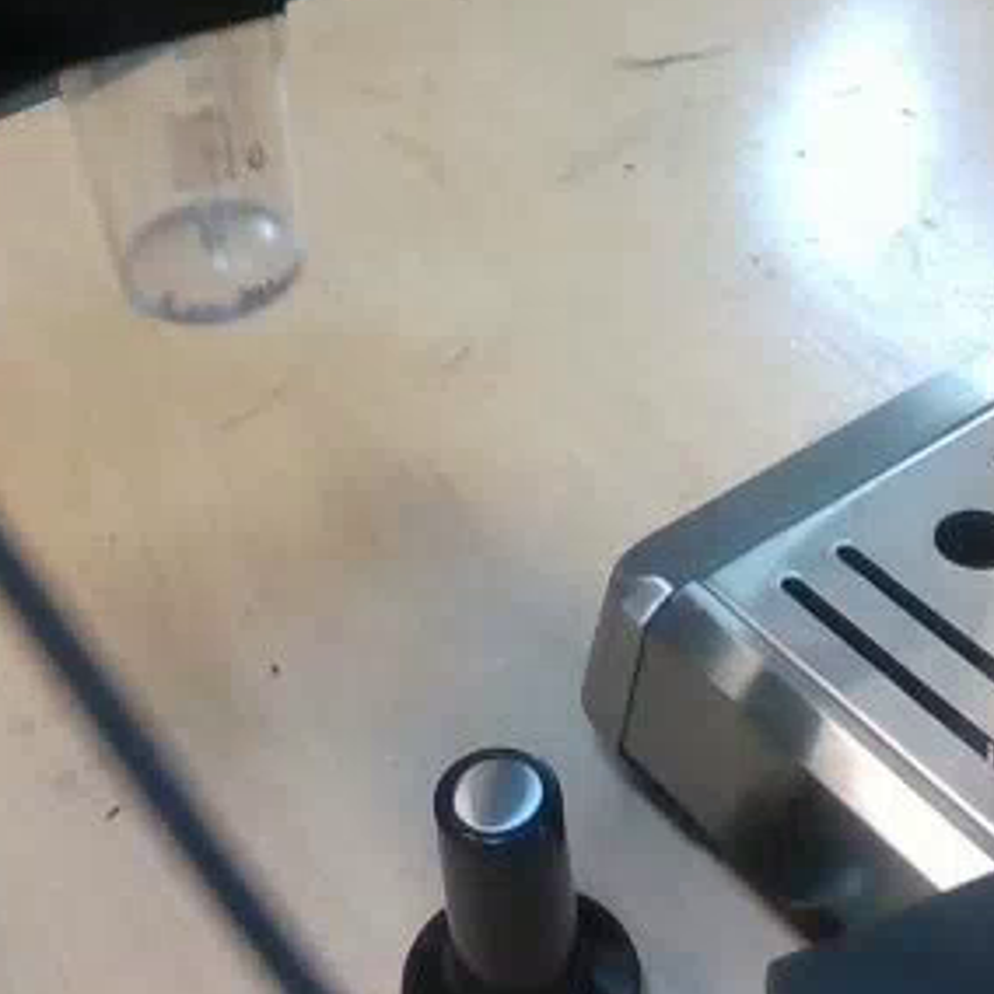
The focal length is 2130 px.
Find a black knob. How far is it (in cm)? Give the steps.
Location: (526, 992)
Edge pixels: (404, 982), (586, 900)
Span in the image = √((586 − 404)² + (982 − 900)²) = 200 px
Actual span ≈ 4.3 cm
Depth = focal length × actual span / span in the image = 2130 × 4.3 / 200 = 45.8 cm
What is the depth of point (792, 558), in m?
0.463
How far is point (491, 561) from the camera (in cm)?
54.9
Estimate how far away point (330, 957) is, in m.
0.461
